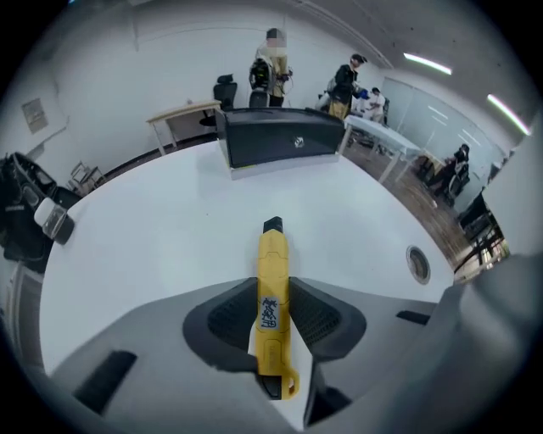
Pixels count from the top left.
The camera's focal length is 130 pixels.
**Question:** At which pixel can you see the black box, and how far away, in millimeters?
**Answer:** <279, 140>, 197 mm

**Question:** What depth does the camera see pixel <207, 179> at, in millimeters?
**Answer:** 207 mm

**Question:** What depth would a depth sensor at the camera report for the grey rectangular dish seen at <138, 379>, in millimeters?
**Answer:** not found

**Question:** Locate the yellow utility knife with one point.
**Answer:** <272, 288>

